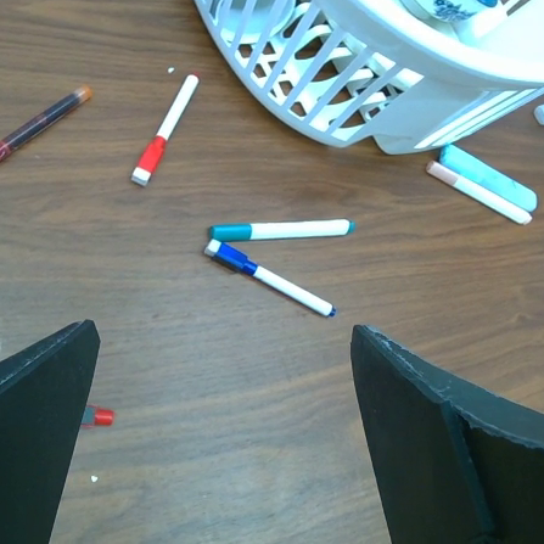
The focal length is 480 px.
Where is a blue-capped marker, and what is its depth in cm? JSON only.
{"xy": [223, 252], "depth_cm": 34.5}
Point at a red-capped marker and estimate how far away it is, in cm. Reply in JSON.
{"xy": [150, 160], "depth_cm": 34.8}
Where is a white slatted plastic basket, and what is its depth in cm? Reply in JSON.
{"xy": [360, 33], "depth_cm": 28.2}
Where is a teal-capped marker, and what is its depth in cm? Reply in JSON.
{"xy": [323, 228], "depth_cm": 38.4}
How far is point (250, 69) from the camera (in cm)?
37.7
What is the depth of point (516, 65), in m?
0.28
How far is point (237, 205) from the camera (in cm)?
37.5
